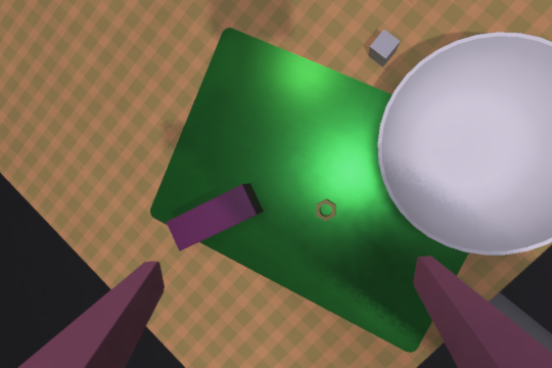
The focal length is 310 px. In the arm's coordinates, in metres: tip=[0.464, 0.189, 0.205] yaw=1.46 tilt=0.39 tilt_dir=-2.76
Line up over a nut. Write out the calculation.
Nut: at (325, 216)
Going straight down, the gripper lands at: (325, 211)
Offset right in the picture ≈ 0.001 m
Offset up in the picture ≈ -0.005 m
Picture right, in the arm's axes = (cos(yaw), sin(yaw)) = (cos(1.46), sin(1.46)) = (0.111, 0.994)
Picture up, in the arm's axes = (-sin(yaw), cos(yaw)) = (-0.994, 0.111)
Move = offset right · picture right + offset up · picture up = 0.001 · (0.111, 0.994) + (-0.005) · (-0.994, 0.111) = (0.005, 0.000) m
Goal = tip + move = (0.464, 0.189) + (0.005, 0.000) = (0.469, 0.189) m
Distance to move = √(0.005² + 0.000²) = 0.005 m
Lined up before moving (within 0.02 m)? 0.005 < 0.02, so yes
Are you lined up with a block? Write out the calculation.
Block: at (215, 216)
Going straight down, the gripper lands at: (325, 211)
Offset right in the picture ≈ -0.110 m
Offset up in the picture ≈ -0.003 m
Picture right, in the arm's axes = (cos(yaw), sin(yaw)) = (cos(1.46), sin(1.46)) = (0.111, 0.994)
Picture up, in the arm's axes = (-sin(yaw), cos(yaw)) = (-0.994, 0.111)
Move = offset right · picture right + offset up · picture up = -0.110 · (0.111, 0.994) + (-0.003) · (-0.994, 0.111) = (-0.009, -0.110) m
Goal = tip + move = (0.464, 0.189) + (-0.009, -0.110) = (0.455, 0.079) m
Distance to move = √((-0.009)² + (-0.110)²) = 0.110 m
Lined up (within 0.02 m)? 0.110 ≥ 0.02, so no
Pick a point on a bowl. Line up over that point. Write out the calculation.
Bowl: at (499, 143)
Going straight down, the gripper lands at: (325, 211)
Offset right in the picture ≈ 0.162 m
Offset up in the picture ≈ 0.064 m
Picture right, in the arm's axes = (cos(yaw), sin(yaw)) = (cos(1.46), sin(1.46)) = (0.111, 0.994)
Picture up, in the arm's axes = (-sin(yaw), cos(yaw)) = (-0.994, 0.111)
Move = offset right · picture right + offset up · picture up = 0.162 · (0.111, 0.994) + 0.064 · (-0.994, 0.111) = (-0.046, 0.168) m
Goal = tip + move = (0.464, 0.189) + (-0.046, 0.168) = (0.418, 0.357) m
Distance to move = √((-0.046)² + 0.168²) = 0.174 m
Lined up before moving (within 0.02 m)? 0.174 ≥ 0.02, so no
